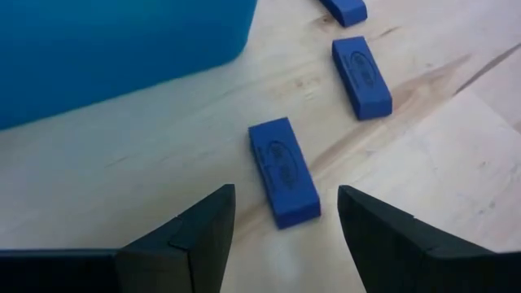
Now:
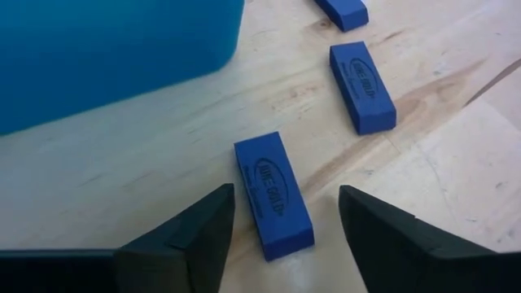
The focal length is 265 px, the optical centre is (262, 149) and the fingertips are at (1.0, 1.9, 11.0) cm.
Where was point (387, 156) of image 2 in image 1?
[384, 139]
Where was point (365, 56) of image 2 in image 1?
[365, 49]
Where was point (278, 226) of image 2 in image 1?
[288, 198]
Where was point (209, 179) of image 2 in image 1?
[224, 161]
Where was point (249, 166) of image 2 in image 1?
[262, 147]
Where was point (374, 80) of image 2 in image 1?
[372, 72]
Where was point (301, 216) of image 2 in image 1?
[309, 191]
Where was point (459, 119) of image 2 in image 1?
[448, 106]
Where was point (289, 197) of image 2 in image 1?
[298, 174]
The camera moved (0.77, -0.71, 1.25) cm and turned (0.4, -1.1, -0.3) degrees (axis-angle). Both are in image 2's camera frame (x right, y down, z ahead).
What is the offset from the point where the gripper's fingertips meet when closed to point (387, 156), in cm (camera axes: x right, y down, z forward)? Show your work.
Match in image 1: (384, 139)
Lens distortion: small
Corrected for the turn = (384, 139) rotated by (-0.4, 1.1, 0.3) degrees = (390, 141)
Disparity in y = 141 - 156 = -15 px
Pixels from centre = 141 - 149 = -8 px
Depth = (focal length * move down - pixels from centre * move ahead) / disparity = (265 * (-0.71) - (-8) * 1.25) / (-15) = (-188.15 - (-10)) / (-15) = -178.15 / (-15) = 11.9 cm
Right of the camera = (x - centre x) * depth / focal length = (387 - 262) * 11.9 / 265 = 5.6 cm
Down from the camera = (y - centre y) * depth / focal length = (156 - 149) * 11.9 / 265 = 0.3 cm
Offset = (right, down, depth) - fingertips = (5.6, 0.3, 11.9) - (1.0, 1.9, 11.0) = (4.6, -1.6, 0.9) cm
Between the fingers? maybe
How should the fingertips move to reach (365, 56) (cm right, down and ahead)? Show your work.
Match in image 1: (365, 49)
Lens distortion: small
Corrected for the turn = (365, 49) rotated by (-0.4, 1.1, 0.3) degrees = (371, 51)
Disparity in x = 371 - 365 = 6 px, too small to triangulate
Depth ~ 13.5 cm
Right of the camera = (x - centre x) * depth / focal length = (365 - 262) * 13.5 / 265 = 5.2 cm
Down from the camera = (y - centre y) * depth / focal length = (56 - 149) * 13.5 / 265 = -4.7 cm
Offset = (right, down, depth) - fingertips = (5.2, -4.7, 13.5) - (1.0, 1.9, 11.0) = (4.2, -6.6, 2.5) cm
Between the fingers? no
